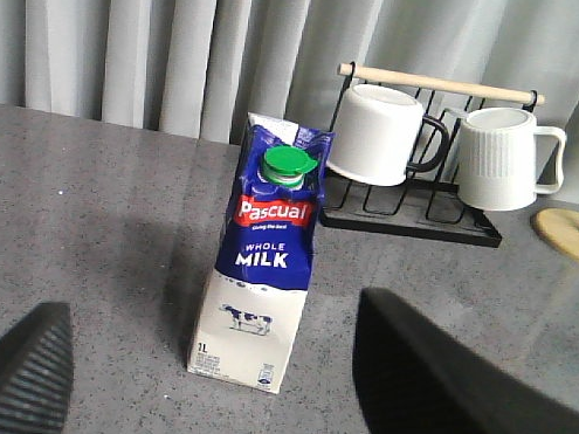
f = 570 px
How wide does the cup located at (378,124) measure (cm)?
13.1
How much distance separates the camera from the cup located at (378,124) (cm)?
60.3
